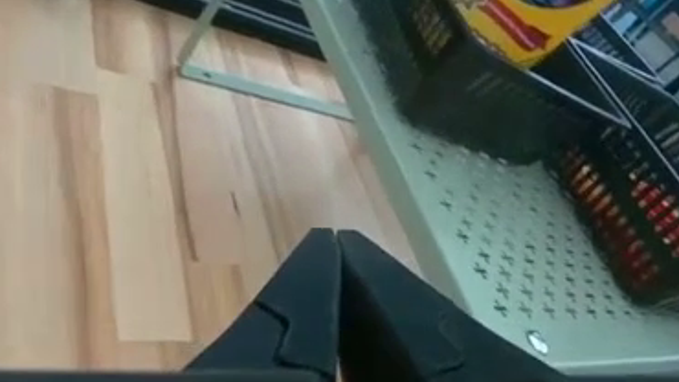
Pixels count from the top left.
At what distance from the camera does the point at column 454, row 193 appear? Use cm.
26.3 centimeters
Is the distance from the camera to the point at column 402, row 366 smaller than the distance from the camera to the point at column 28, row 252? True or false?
true
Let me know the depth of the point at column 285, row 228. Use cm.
41.9 centimeters
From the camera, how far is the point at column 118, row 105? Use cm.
39.4 centimeters
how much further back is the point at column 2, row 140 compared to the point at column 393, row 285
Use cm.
23.8 centimeters
